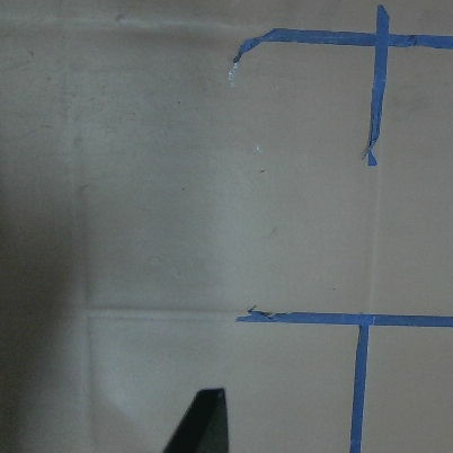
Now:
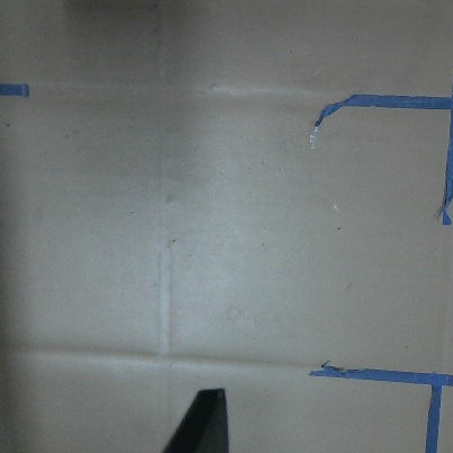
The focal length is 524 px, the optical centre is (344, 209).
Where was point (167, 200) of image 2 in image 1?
[75, 142]
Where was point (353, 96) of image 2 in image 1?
[273, 30]
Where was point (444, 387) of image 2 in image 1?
[371, 326]
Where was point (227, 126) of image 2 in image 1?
[137, 62]
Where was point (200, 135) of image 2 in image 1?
[108, 72]
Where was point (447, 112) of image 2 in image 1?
[372, 48]
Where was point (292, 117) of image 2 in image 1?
[208, 53]
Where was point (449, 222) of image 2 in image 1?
[374, 163]
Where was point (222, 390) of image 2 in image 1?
[146, 340]
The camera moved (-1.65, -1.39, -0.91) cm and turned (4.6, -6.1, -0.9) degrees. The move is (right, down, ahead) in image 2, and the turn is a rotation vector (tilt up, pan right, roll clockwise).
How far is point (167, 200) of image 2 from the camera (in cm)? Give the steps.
In image 1: (75, 142)
Lens distortion: small
Without the rotation = (75, 142) rotated by (-4.6, 6.1, 0.9) degrees = (144, 183)
Shift in x = 144 - 167 = -23 px
Pixels from centre = 144 - 344 = -200 px
Depth = (focal length · move right - pixels from centre · move ahead) / shift = (524 · (-1.65) - (-200) · (-0.91)) / (-23) = (-864.6 - 182) / (-23) = -1046.6 / (-23) = 45.5 cm
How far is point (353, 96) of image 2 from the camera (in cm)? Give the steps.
In image 1: (273, 30)
Lens distortion: small
Without the rotation = (273, 30) rotated by (-4.6, 6.1, 0.9) degrees = (333, 76)
Shift in x = 333 - 353 = -20 px
Pixels from centre = 333 - 344 = -11 px
Depth = (focal length · move right - pixels from centre · move ahead) / shift = (524 · (-1.65) - (-11) · (-0.91)) / (-20) = (-864.6 - 10.01) / (-20) = -874.61 / (-20) = 43.7 cm
